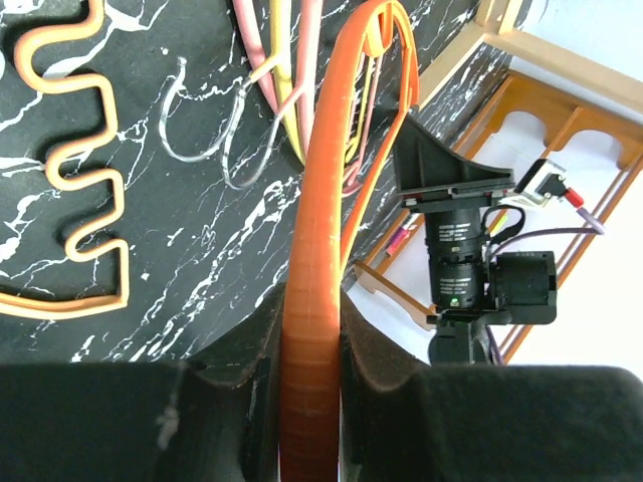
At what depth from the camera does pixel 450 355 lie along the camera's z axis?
0.39 meters

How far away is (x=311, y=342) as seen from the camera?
0.09 metres

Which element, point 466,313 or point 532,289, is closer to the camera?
point 532,289

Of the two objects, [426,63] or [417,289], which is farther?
[417,289]

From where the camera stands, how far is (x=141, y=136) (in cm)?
19.9

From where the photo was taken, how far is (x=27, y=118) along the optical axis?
0.15m

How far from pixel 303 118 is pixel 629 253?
2.842 ft

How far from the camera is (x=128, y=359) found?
0.32m

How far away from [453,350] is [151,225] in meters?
0.30

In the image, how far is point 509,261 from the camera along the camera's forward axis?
38.5 cm

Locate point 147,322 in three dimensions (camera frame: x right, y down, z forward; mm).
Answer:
(-131, 62, 308)

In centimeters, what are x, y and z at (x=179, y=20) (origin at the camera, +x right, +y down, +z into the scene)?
(-6.1, -10.1, 17.7)

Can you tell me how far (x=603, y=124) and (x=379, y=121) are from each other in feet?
1.83

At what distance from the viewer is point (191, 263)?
0.30 meters

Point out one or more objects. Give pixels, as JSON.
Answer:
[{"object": "orange hanger", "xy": [312, 261]}]

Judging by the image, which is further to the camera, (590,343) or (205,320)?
(590,343)

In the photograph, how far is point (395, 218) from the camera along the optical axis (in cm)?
75.0

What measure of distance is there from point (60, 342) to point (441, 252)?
13.10 inches
